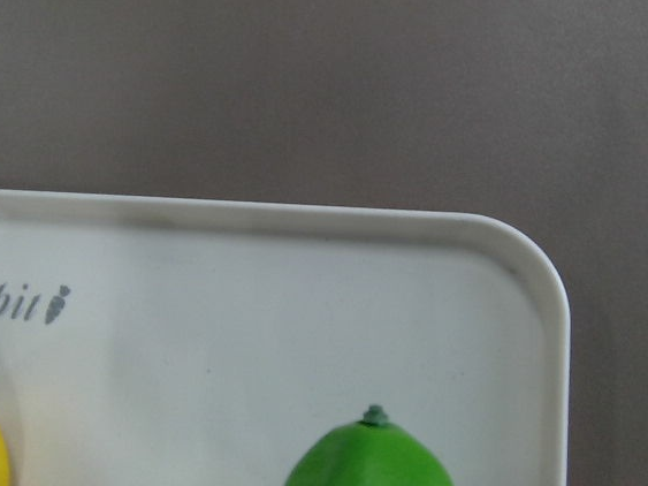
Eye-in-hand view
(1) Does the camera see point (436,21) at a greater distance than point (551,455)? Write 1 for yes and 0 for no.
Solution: 1
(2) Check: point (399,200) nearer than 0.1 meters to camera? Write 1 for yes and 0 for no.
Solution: 0
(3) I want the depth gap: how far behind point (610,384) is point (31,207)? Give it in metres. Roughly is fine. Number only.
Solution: 0.05
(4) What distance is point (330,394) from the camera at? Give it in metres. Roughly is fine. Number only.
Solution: 0.19
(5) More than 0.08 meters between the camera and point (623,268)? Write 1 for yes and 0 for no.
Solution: 1
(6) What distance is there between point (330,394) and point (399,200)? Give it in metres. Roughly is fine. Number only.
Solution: 0.08
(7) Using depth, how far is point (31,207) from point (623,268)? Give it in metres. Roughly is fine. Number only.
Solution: 0.23
